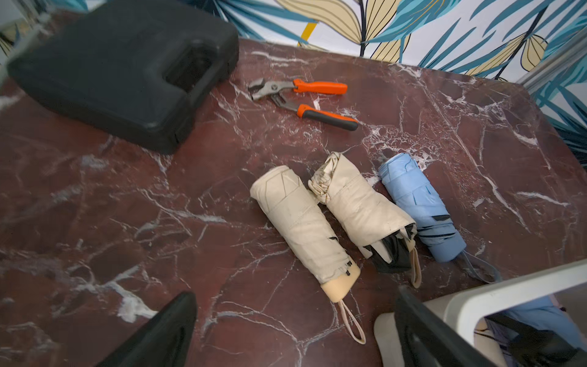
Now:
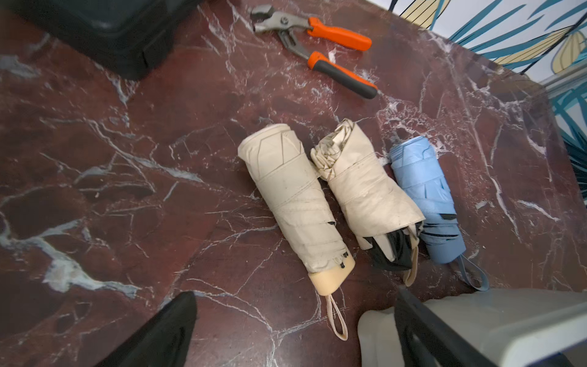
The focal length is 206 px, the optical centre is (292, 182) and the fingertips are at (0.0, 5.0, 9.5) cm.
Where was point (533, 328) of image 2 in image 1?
[493, 290]
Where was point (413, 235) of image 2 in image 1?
[406, 239]
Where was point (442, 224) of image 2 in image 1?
[436, 225]
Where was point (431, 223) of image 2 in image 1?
[426, 226]
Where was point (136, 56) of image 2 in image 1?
[171, 139]
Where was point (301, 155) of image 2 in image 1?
[300, 187]
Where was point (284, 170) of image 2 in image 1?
[287, 201]
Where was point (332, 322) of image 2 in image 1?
[349, 328]
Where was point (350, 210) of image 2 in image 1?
[348, 225]
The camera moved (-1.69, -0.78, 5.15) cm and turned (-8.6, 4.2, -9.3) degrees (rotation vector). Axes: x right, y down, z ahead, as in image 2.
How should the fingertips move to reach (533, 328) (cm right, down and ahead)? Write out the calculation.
In image 1: (493, 290)
Lens distortion: small
Without the rotation = (493, 290) rotated by (8.6, -4.2, 9.3) degrees = (438, 274)
Parallax in x = 438 − 533 = -95 px
Pixels from centre = 438 − 292 = 146 px
Depth = (focal length × move right − pixels from centre × move ahead) ÷ parallax = (206 × (-1.69) − 146 × 5.15) ÷ (-95) = (-348.14 − 751.9) ÷ (-95) = -1100.04 ÷ (-95) = 11.6 cm
Right of the camera ≈ 13.6 cm
Down from the camera ≈ 7.7 cm
From the fingertips = (right, down, depth) − fingertips = (13.6, 7.7, 11.6) − (0.0, 5.0, 9.5) = (13.6, 2.7, 2.1) cm
Between the fingers? no
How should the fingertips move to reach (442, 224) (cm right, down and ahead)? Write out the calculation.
In image 1: (436, 225)
Lens distortion: small
Without the rotation = (436, 225) rotated by (8.6, -4.2, 9.3) degrees = (406, 212)
Parallax in x = 406 − 442 = -36 px
Pixels from centre = 406 − 292 = 114 px
Depth = (focal length × move right − pixels from centre × move ahead) ÷ parallax = (206 × (-1.69) − 114 × 5.15) ÷ (-36) = (-348.14 − 587.1) ÷ (-36) = -935.24 ÷ (-36) = 26.0 cm
Right of the camera ≈ 18.9 cm
Down from the camera ≈ 5.0 cm
From the fingertips = (right, down, depth) − fingertips = (18.9, 5.0, 26.0) − (0.0, 5.0, 9.5) = (18.9, 0.0, 16.5) cm
Between the fingers? no
